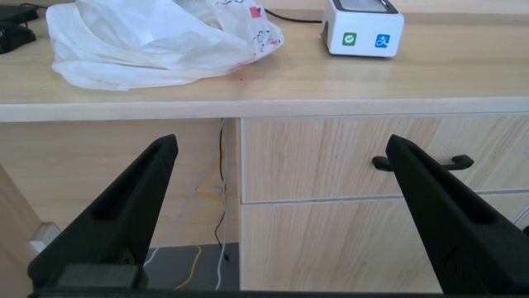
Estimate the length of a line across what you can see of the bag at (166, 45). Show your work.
True size ≈ 28.0 cm
Opposite edges: (51, 45), (280, 45)
Apparent size = 280 − 51 = 229 px
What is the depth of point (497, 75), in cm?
35.4
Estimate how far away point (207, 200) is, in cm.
101.5
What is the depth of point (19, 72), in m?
0.33
